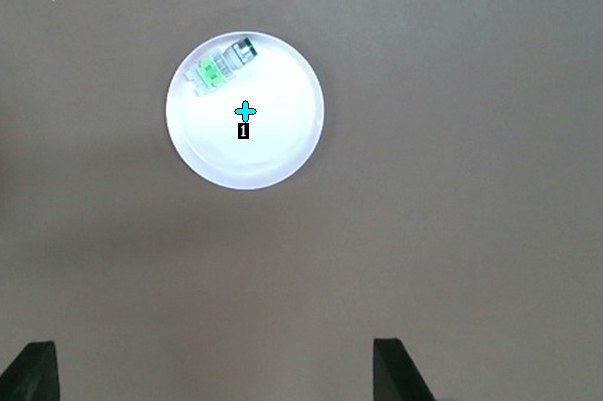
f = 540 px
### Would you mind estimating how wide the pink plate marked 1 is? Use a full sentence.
From the image, the width of the pink plate marked 1 is estimated at 19 cm.

